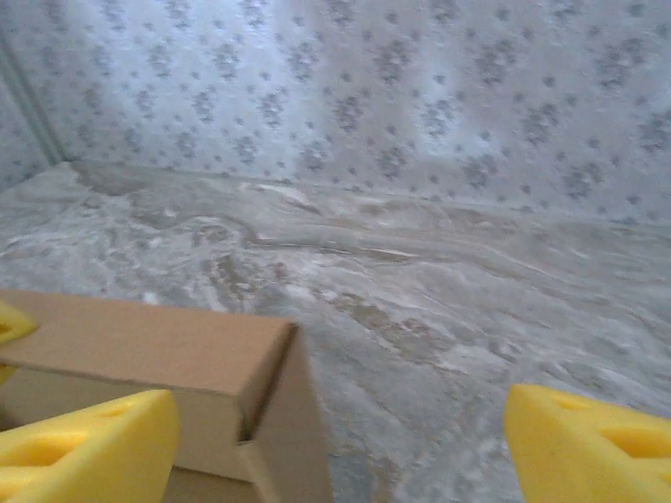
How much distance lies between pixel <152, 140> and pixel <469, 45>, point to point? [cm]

Around 52.4 cm, point to point.

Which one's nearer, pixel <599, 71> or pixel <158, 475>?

Pixel <158, 475>.

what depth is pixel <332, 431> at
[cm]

Estimated at 29.6 cm.

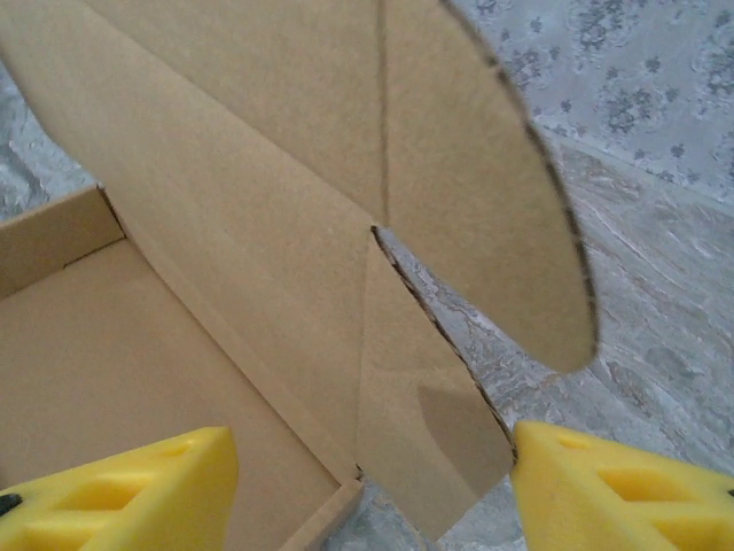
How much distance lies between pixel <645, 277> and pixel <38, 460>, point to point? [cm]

Around 43.5 cm, point to point.

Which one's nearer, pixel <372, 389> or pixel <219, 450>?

Pixel <219, 450>.

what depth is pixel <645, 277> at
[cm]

Estimated at 35.3 cm.

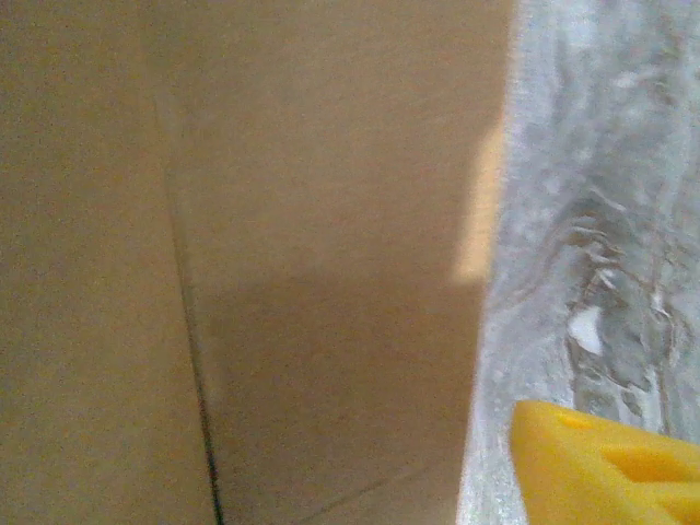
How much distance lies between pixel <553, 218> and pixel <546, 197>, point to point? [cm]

Around 1.1 cm, point to point.

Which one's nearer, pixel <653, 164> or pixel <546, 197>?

Pixel <653, 164>.

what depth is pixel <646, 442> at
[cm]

Estimated at 7.0 cm.

